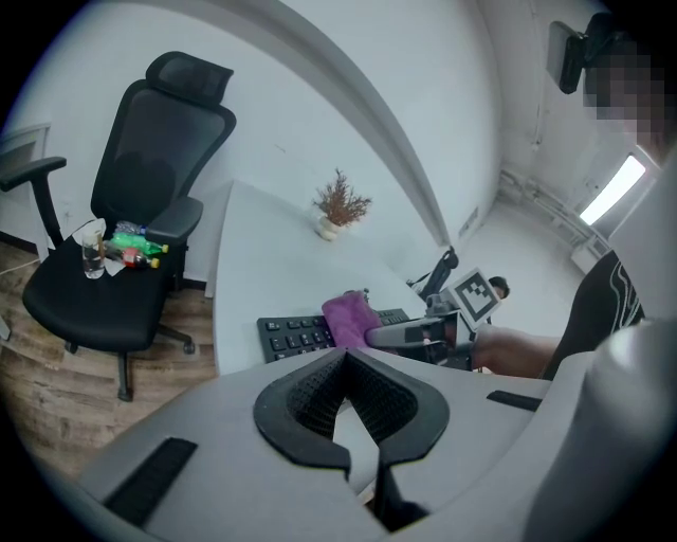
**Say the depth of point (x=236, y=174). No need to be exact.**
Somewhere near 62 centimeters.

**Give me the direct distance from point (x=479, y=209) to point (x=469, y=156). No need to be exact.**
Best guess: 140 centimeters.

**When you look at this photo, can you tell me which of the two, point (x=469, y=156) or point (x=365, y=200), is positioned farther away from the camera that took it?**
The more distant is point (x=469, y=156).

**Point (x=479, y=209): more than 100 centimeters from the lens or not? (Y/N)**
Y

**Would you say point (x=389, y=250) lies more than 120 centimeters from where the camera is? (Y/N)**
Y

